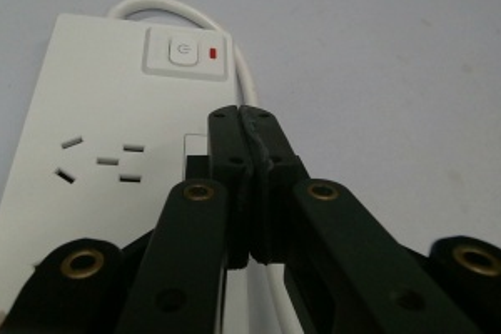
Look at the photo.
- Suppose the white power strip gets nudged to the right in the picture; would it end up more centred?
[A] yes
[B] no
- [A] yes
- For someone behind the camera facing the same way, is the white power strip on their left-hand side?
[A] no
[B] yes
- [B] yes
